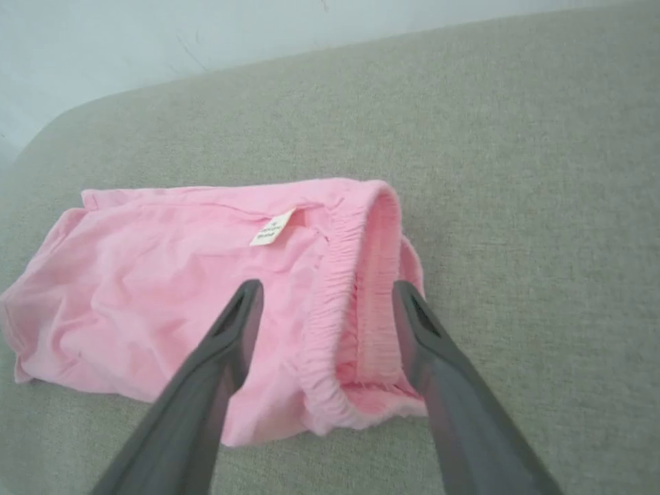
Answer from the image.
(1) What's the depth to point (25, 216), in millimetres?
Solution: 377 mm.
(2) Looking at this photo, what's the depth of point (648, 262), in millimetres?
Solution: 162 mm.
(3) Is the camera more than 400 mm away from point (339, 37)?
Solution: Yes.
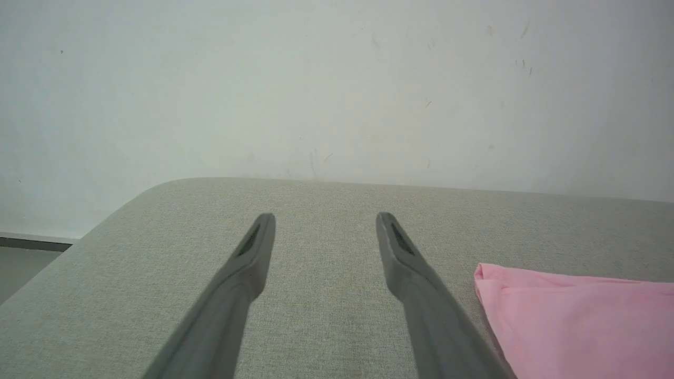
(4) What's the depth to point (412, 55), in millimetres?
Solution: 479 mm.
(5) Looking at this photo, what's the depth of point (107, 210), in millimetres?
Solution: 722 mm.
(6) Is the camera more than 900 mm away from point (185, 52)?
Solution: No.
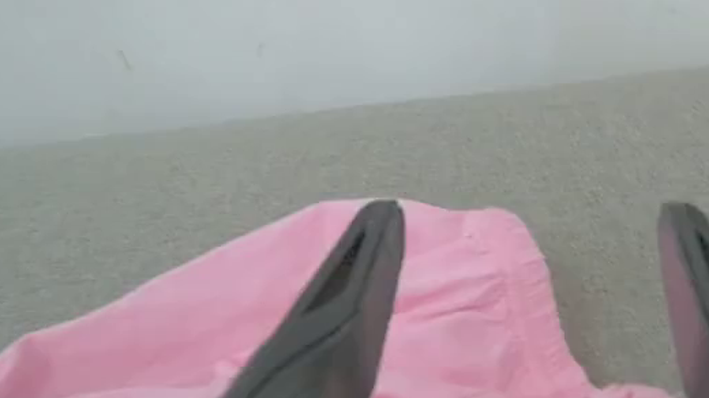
(7) What's the depth to point (396, 45), in millimetres?
Solution: 554 mm.
(8) Looking at this photo, what's the depth of point (72, 116), in millimetres?
Solution: 630 mm.
(9) Is the camera more than 700 mm away from point (660, 4)?
Solution: No.
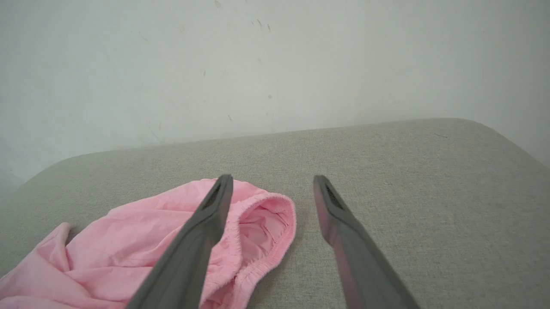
(10) What's the depth to point (292, 184), in millimetres?
Solution: 303 mm.
(11) Looking at this photo, what's the depth of point (474, 16), in millimetres?
Solution: 394 mm.
(12) Is the camera more than 400 mm away from point (215, 67)?
Solution: Yes.
